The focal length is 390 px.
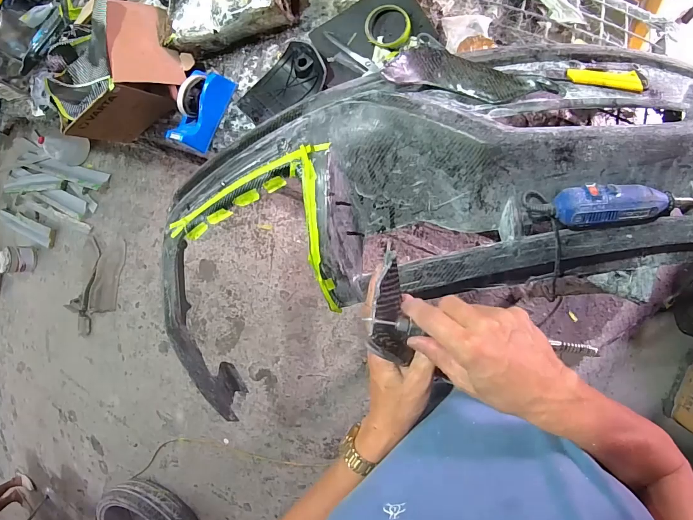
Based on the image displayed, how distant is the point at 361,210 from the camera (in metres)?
0.570

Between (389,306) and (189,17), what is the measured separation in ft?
2.348

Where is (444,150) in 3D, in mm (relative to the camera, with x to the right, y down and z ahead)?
(126, -142, 478)

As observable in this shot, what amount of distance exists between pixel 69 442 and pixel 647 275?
2.918 metres

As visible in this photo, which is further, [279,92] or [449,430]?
[279,92]

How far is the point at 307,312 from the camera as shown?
1.509 metres

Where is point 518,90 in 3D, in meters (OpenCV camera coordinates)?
(0.234, -0.237, 0.463)

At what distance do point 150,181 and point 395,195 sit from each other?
1.529 m

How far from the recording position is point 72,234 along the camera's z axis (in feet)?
6.035

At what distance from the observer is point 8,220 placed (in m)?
1.993

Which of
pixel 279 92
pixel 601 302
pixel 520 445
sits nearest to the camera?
pixel 520 445

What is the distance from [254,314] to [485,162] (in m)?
1.266

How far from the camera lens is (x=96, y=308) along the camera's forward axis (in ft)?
5.531

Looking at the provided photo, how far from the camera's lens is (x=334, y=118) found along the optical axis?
52.7 centimetres

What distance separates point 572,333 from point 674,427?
67.9cm

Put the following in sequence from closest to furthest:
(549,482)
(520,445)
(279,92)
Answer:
(549,482), (520,445), (279,92)

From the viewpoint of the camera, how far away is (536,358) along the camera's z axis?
0.269 meters

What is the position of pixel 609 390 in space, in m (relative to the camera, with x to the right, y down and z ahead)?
(1.070, 0.499, 1.243)

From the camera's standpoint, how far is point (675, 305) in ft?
3.916

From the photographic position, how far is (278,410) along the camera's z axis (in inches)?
60.19

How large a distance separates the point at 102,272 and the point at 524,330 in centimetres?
201.7

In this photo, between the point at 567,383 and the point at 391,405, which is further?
the point at 391,405
